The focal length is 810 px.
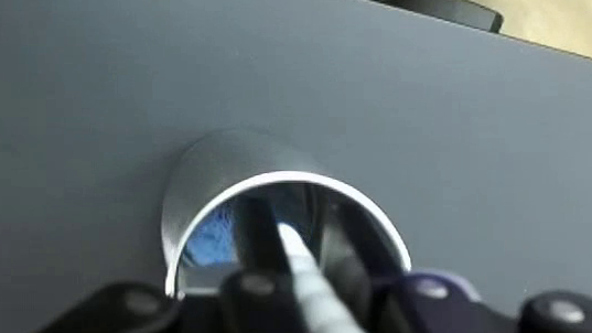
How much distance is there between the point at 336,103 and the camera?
0.509 metres

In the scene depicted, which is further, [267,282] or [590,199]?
[590,199]

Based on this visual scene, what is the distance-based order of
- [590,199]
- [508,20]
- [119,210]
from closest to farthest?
[119,210] < [590,199] < [508,20]

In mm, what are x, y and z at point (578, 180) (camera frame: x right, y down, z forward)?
(169, 8, 534)

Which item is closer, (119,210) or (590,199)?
(119,210)

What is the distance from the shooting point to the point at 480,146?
0.523 metres

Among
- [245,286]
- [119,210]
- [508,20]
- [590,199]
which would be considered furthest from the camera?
[508,20]

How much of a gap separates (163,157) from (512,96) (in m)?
0.215

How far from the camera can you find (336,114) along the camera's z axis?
50.9 cm

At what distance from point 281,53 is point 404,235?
136 mm

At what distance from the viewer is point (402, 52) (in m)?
0.511

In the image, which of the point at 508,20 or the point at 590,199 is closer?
the point at 590,199

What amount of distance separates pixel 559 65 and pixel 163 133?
24.3cm

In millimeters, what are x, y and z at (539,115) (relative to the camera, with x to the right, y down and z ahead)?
(145, -31, 526)

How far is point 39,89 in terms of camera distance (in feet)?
1.585

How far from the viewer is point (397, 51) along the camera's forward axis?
1.675ft

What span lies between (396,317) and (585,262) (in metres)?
0.443

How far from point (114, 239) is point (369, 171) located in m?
0.165

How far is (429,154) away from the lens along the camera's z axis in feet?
1.704

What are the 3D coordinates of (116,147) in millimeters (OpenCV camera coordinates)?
(-111, -12, 492)

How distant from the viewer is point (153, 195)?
19.62 inches

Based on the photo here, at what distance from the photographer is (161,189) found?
1.635 ft

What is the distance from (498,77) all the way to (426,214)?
94mm
